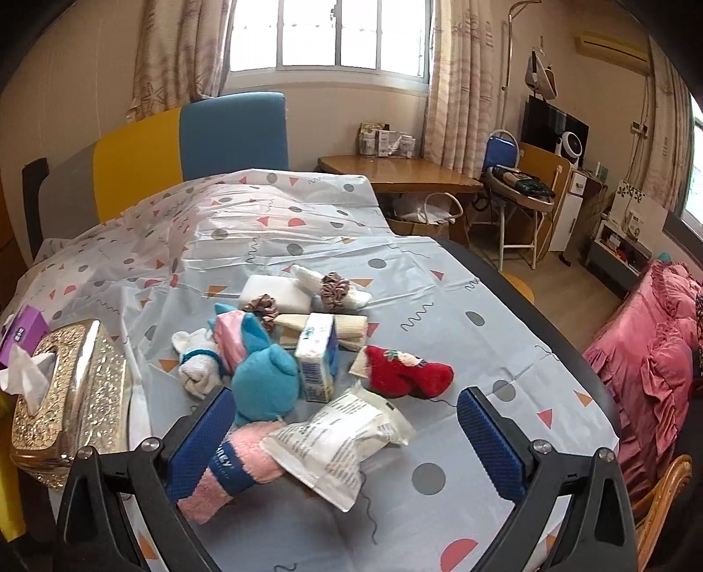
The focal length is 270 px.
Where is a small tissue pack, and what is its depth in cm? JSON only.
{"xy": [317, 357], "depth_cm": 21.3}
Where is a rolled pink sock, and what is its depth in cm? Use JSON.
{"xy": [229, 471], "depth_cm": 16.7}
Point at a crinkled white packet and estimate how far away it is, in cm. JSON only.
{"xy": [338, 440], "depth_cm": 18.1}
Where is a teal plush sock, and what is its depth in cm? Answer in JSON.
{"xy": [264, 383], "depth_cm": 20.8}
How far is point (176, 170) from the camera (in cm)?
70.0
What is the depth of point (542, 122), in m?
1.234
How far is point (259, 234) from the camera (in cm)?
45.4
